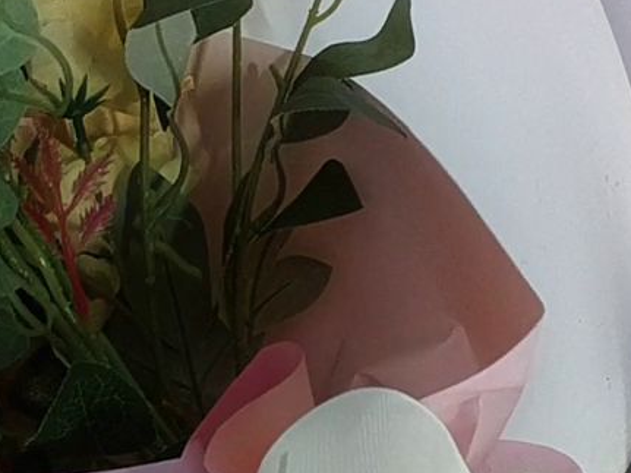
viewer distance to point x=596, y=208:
14.7 in
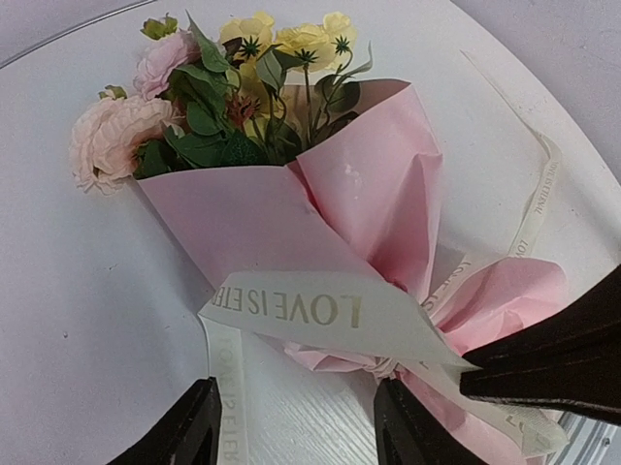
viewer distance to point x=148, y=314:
8.2 in
